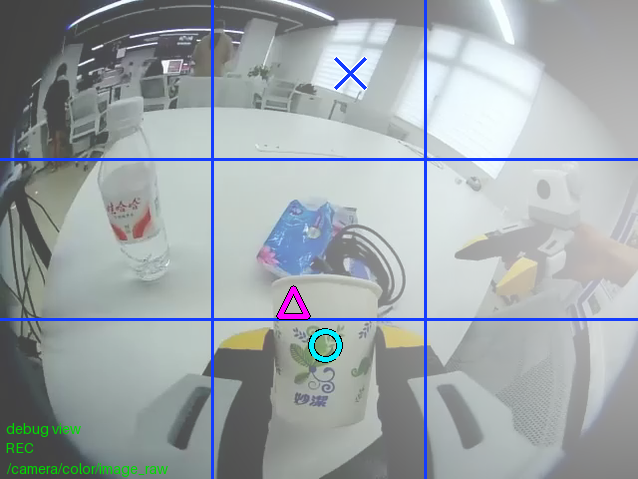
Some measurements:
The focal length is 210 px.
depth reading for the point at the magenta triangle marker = 9.9 cm
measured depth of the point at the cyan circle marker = 8.8 cm
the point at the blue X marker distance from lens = 293.1 cm
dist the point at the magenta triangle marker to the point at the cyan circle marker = 2.6 cm
